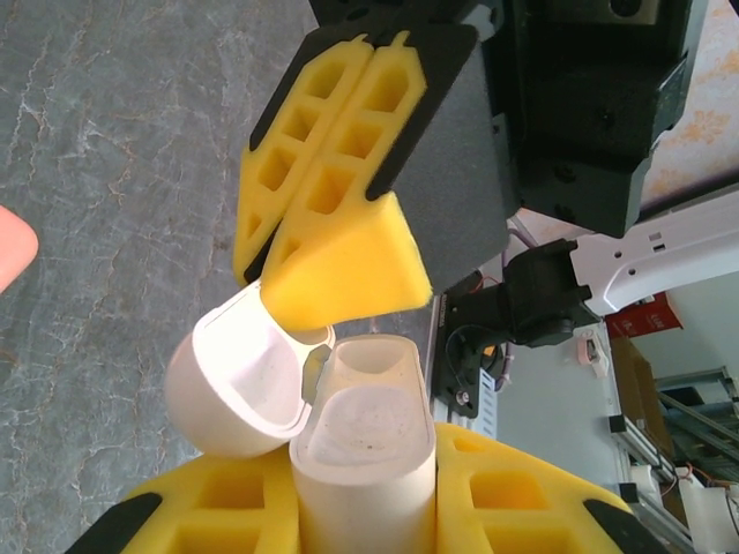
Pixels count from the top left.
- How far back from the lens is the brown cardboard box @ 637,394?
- It's roughly 292.5 cm from the lens.
